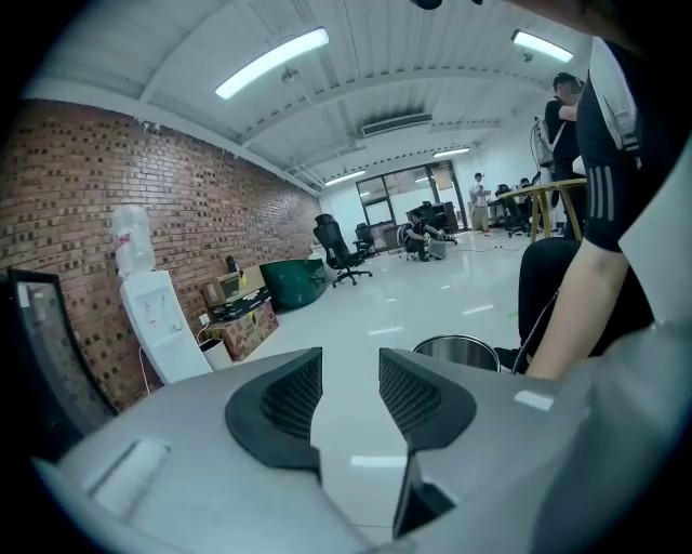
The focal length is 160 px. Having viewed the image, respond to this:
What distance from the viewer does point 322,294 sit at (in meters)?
2.431

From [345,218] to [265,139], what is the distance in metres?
3.237

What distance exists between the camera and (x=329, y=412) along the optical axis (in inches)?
22.54

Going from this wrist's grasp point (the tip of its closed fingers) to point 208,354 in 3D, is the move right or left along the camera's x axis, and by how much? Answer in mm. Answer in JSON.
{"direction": "left", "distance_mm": 1039}

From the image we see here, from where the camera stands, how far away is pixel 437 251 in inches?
100.61

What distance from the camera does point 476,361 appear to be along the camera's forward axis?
370 millimetres

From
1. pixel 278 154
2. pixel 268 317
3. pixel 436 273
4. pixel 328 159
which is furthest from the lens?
pixel 328 159

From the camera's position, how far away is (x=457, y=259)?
2.198 m

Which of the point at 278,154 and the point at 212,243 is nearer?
the point at 212,243

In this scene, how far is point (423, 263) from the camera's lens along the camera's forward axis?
2561 millimetres

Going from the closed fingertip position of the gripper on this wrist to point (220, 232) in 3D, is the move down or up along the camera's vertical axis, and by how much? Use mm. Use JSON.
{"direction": "up", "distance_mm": 515}

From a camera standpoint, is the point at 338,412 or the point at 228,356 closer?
the point at 338,412

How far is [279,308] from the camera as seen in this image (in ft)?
7.335

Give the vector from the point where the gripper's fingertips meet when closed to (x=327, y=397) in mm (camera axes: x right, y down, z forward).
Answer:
(-111, 541, 548)

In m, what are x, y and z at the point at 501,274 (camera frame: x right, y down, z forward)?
(1.510, 0.023, 1.275)

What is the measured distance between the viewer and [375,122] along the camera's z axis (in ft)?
7.990

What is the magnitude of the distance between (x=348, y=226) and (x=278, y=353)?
4.519m

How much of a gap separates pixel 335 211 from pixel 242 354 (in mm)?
4771

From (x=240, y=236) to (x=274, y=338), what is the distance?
1384mm

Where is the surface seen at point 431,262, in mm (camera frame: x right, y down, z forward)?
(1341, -155, 2470)

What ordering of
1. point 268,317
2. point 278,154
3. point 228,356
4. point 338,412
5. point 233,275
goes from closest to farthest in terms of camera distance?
point 338,412
point 228,356
point 233,275
point 268,317
point 278,154

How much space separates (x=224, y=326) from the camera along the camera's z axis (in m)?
1.121

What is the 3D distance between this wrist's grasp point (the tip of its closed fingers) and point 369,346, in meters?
0.963

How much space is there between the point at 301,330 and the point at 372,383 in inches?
36.73

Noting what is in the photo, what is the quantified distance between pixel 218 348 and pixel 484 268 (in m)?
2.662

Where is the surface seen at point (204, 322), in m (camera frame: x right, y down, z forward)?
(-1.341, 0.476, 1.197)

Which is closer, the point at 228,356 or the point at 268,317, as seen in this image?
the point at 228,356
